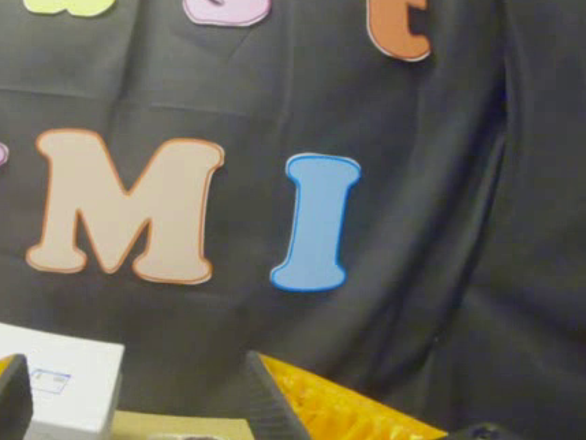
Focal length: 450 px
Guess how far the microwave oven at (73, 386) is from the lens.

0.432 m from the camera.

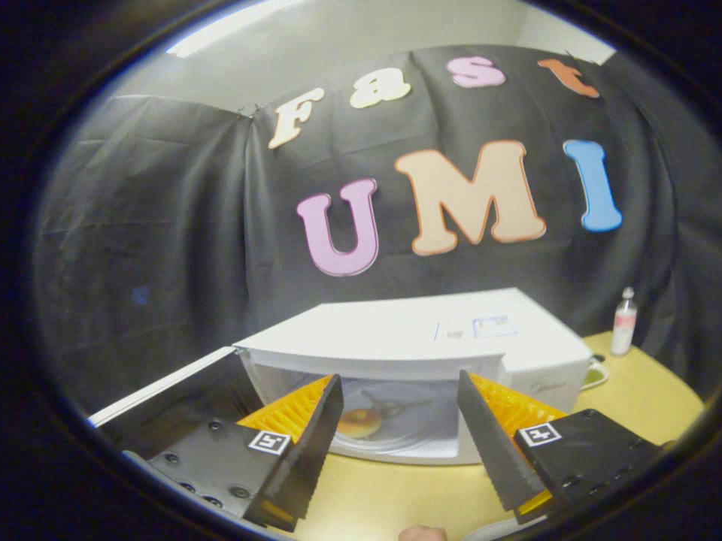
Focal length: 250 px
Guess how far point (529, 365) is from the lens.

0.151 m from the camera.

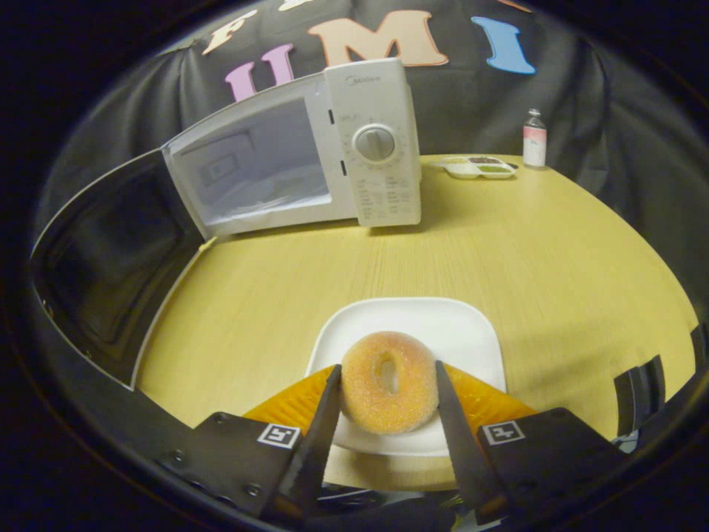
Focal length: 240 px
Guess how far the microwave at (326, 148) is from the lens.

0.268 m from the camera.

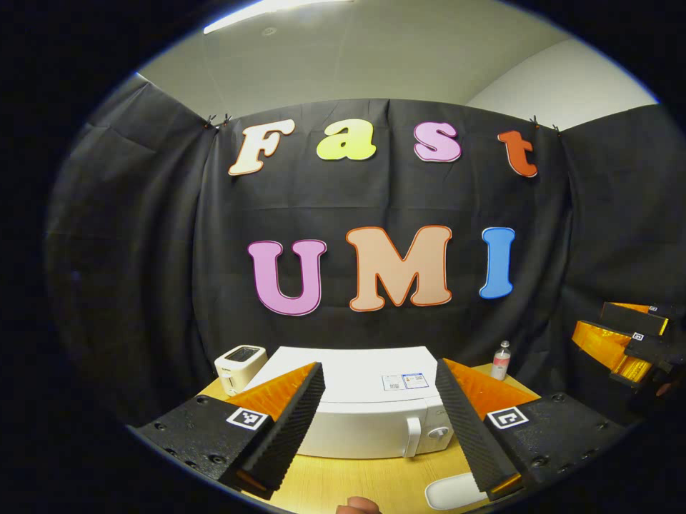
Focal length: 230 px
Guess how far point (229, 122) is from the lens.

0.821 m from the camera.

